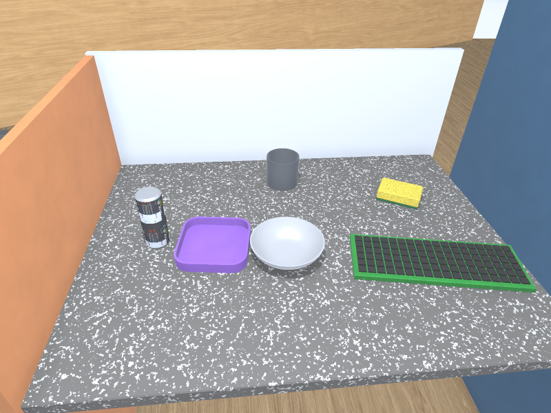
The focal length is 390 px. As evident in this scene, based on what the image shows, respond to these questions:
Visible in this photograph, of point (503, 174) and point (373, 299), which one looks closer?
point (373, 299)

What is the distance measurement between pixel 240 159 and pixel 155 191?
40.9 centimetres

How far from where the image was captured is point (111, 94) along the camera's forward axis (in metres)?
1.018

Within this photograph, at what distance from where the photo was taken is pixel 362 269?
798mm

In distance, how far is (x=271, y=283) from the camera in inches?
30.93

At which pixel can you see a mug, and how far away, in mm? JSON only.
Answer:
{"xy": [282, 172], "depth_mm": 1016}

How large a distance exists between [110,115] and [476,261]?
970mm

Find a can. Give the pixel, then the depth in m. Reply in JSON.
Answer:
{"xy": [152, 217], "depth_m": 0.806}

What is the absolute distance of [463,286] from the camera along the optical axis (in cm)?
78.1

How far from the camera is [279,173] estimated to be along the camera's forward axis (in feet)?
3.345

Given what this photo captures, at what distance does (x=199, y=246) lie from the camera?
86.5 cm

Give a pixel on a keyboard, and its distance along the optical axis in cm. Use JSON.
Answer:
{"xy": [438, 263], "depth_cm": 82.0}

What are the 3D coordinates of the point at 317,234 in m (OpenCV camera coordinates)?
(0.094, 0.062, 0.859)

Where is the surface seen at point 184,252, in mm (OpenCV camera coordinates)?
(-197, 101, 847)

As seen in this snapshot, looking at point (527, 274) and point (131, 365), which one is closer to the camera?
point (131, 365)

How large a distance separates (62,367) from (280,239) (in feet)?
1.563

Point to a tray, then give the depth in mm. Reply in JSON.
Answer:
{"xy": [213, 245], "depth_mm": 868}

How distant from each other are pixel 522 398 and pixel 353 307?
63.6cm

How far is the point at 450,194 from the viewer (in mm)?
1052

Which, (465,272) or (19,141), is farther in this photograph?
(465,272)

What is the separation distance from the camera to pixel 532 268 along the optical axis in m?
0.952
